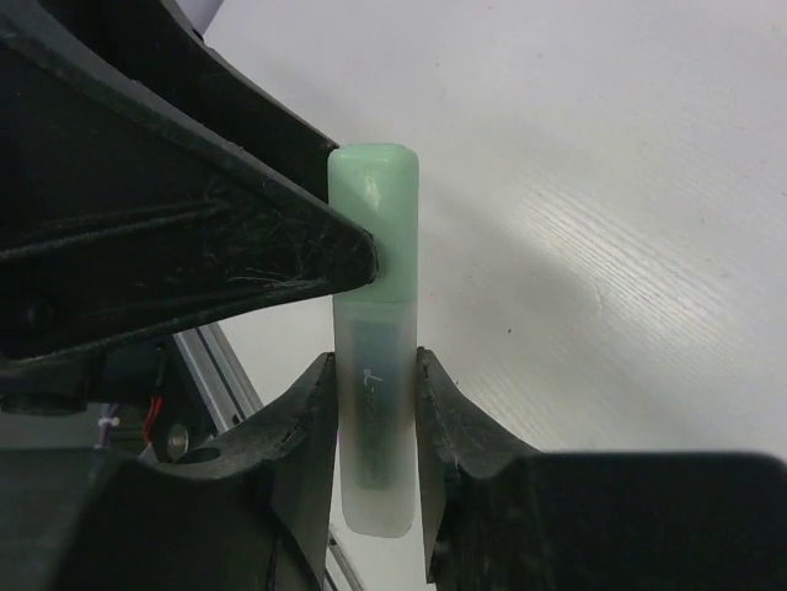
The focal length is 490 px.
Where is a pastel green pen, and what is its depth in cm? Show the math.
Position in the image: (374, 323)
Edge pixels: (335, 341), (416, 341)
Apparent span = 416 - 335 = 81 px
Actual span ≈ 2.2 cm
Depth = focal length * actual span / apparent span = 490 * 2.2 / 81 = 13.3 cm
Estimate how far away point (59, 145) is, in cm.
9.0
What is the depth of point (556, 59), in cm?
29.9
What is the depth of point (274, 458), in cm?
7.2
